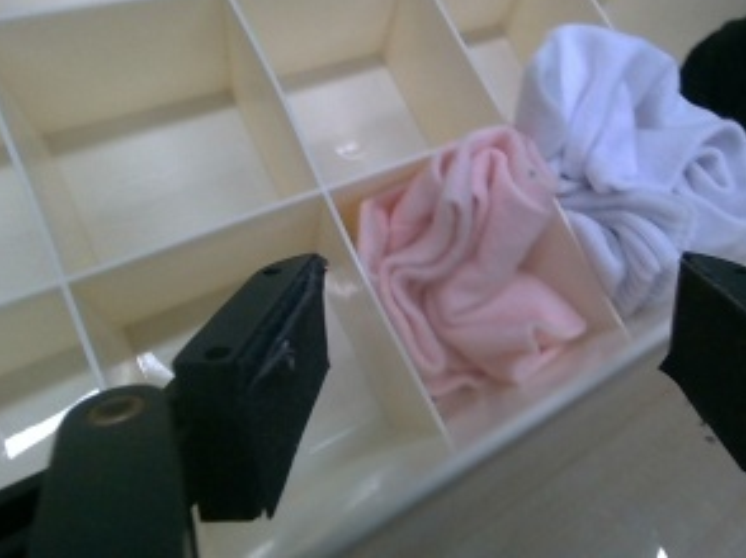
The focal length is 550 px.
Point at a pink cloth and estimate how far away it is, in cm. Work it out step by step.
Position in the image: (452, 227)
Opposite edges: (431, 165), (534, 372)
Apparent size = √((534 − 431)² + (372 − 165)²) = 231 px
Real size ≈ 6.1 cm
Depth = focal length × real size / apparent size = 550 × 6.1 / 231 = 14.5 cm
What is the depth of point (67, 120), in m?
0.160
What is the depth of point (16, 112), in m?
0.135
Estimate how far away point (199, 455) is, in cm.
6.7
